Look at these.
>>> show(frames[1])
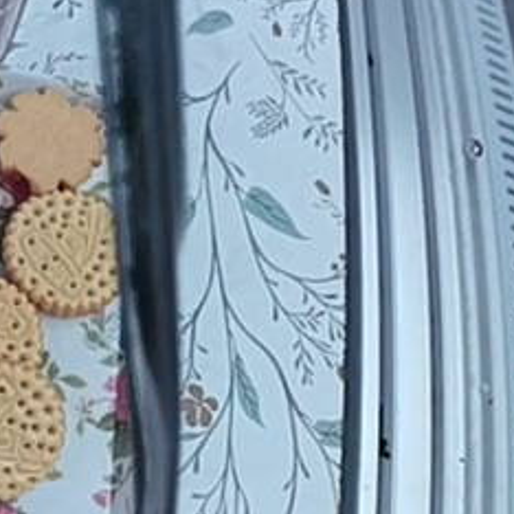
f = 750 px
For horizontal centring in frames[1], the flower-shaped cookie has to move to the right.
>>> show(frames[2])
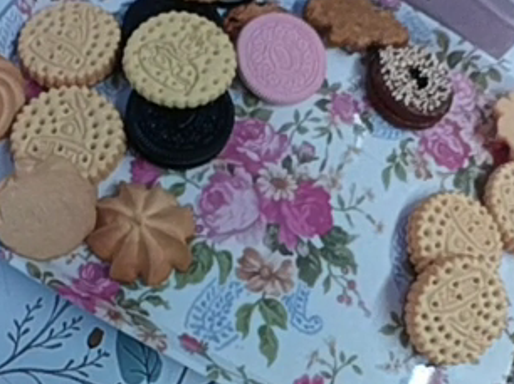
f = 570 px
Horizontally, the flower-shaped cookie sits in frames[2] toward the left.
